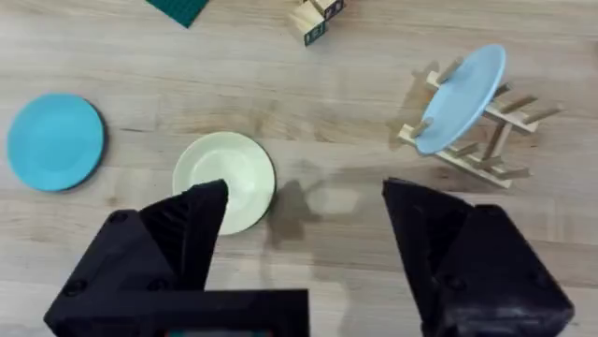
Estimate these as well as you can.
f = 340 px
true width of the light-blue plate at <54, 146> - 4.6 in
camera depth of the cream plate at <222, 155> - 15.4 in
